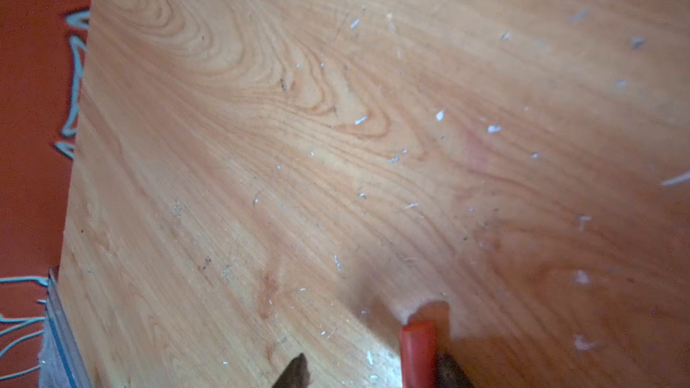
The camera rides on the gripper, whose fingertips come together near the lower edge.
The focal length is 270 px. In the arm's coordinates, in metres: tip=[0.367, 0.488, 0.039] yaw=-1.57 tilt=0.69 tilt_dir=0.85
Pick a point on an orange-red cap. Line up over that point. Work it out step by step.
Orange-red cap: pixel (418, 383)
Going straight down, the gripper lands at: (391, 349)
Offset right in the image ≈ 0.015 m
Offset up in the image ≈ -0.004 m
Image right, in the arm's axes = (cos(yaw), sin(yaw)) = (cos(-1.57), sin(-1.57)) = (0.001, -1.000)
Image up, in the arm's axes = (-sin(yaw), cos(yaw)) = (1.000, 0.001)
Move = offset right × image right + offset up × image up = 0.015 × (0.001, -1.000) + (-0.004) × (1.000, 0.001) = (-0.004, -0.015) m
New position = tip + move = (0.367, 0.488) + (-0.004, -0.015) = (0.363, 0.473) m
Distance to move = √((-0.004)² + (-0.015)²) = 0.016 m
Already lined up (within 0.02 m)? 0.016 < 0.02, so yes
